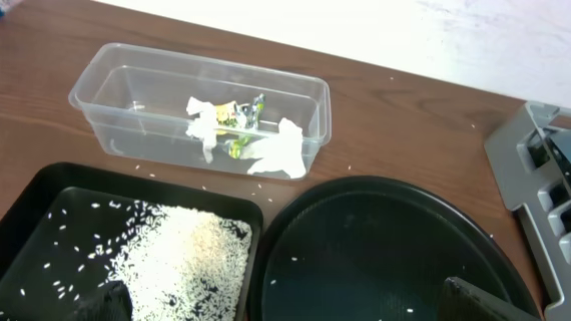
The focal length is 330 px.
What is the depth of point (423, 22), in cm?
61.8
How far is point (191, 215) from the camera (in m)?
0.42
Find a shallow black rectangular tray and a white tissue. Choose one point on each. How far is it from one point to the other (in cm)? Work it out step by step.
Shallow black rectangular tray: pixel (69, 185), depth ≈ 41.0 cm
White tissue: pixel (276, 149), depth ≈ 43.2 cm
Difference across the image ≈ 26.7 cm
Depth difference = 43.2 − 41.0 = 2.2 cm
Straight-line distance = √(difference across the image² + depth difference²) = √(26.7² + 2.2²) = 26.8 cm
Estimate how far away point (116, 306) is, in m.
0.09
